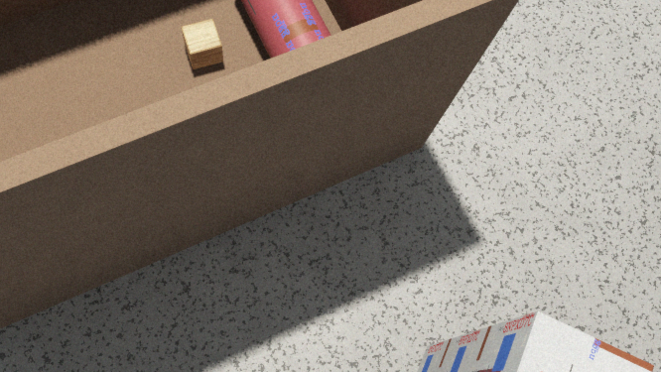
### Is the spot at x=66, y=17 out past 80 centimetres from the camera?
no

### Tell me whether the spot at x=211, y=9 is closer to the camera than the spot at x=43, y=300.
no

### distance from camera to the block @ x=202, y=44 (centimeters)? Tell me briefly.
Around 51.8 centimetres.

### What's the distance to the spot at x=460, y=74 from the camera position (centimeters)? Tell me briefly.
41.5 centimetres.

### I need to know which of the spot at x=158, y=236 and the spot at x=460, y=11 is farther from the camera. Answer in a sentence.
I'd go with the spot at x=158, y=236.

### Along the viewing direction, how far away is the spot at x=488, y=35 (centimeters)? Answer in a sentence.
I'd say 37.4 centimetres.

### What distance is there between the block @ x=202, y=44 and the spot at x=460, y=74 (centimeters)? Answer in a sentence.
It comes to 21.9 centimetres.

